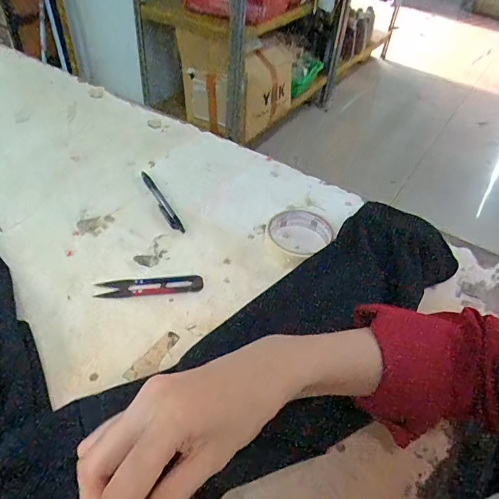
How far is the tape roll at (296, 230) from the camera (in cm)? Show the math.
Edge pixels: (267, 231), (334, 231)
Real size across the line of sight: about 8.5 cm
Size in pixels = 334 - 267 = 67 px
Focal length: about 420 px
Distance = focal length * real size / size in pixels = 420 * 8.5 / 67 = 53.3 cm
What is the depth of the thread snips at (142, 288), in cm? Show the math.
Edge pixels: (96, 294), (203, 285)
Real size across the line of sight: about 12.2 cm
Size in pixels = sqrt((203 - 96)^2 + (294 - 285)^2) = 107 px
Distance = focal length * real size / size in pixels = 420 * 12.2 / 107 = 47.9 cm
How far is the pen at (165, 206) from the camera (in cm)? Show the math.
Edge pixels: (143, 171), (180, 232)
Real size across the line of sight: about 9.9 cm
Size in pixels = sqrt((180 - 143)^2 + (232 - 171)^2) = 71 px
Distance = focal length * real size / size in pixels = 420 * 9.9 / 71 = 58.6 cm
